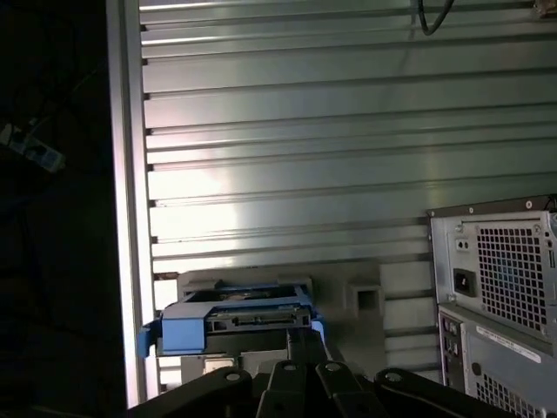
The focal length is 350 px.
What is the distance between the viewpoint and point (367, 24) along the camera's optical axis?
15.25 inches

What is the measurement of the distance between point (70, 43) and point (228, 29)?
1.160 meters

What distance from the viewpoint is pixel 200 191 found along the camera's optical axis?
376 mm

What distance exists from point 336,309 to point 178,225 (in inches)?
7.56

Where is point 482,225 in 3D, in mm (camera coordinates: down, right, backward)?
(11, 180, -301)

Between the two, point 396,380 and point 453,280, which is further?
point 453,280

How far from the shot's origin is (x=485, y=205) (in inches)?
10.64

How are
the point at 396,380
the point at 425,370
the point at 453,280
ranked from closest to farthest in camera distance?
the point at 396,380, the point at 453,280, the point at 425,370

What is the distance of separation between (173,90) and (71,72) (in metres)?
1.101

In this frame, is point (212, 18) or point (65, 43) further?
point (65, 43)

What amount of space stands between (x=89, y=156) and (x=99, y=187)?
0.117 m

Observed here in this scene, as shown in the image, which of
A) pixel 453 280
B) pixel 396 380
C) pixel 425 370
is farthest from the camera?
pixel 425 370

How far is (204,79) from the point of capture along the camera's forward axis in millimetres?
381

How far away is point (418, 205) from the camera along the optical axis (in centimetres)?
37.9

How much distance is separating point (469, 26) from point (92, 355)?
53.34 inches

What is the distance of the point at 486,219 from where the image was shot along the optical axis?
11.61 inches

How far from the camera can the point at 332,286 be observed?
369mm

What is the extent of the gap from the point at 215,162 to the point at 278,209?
0.286 ft

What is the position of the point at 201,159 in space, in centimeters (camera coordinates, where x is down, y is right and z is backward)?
(-5.9, -8.4, -37.8)

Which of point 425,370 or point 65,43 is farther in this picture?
point 65,43

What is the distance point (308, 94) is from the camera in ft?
1.256

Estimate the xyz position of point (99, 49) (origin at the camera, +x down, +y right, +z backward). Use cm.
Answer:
(-59.0, -64.3, -122.4)

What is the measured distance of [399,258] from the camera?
0.376 meters
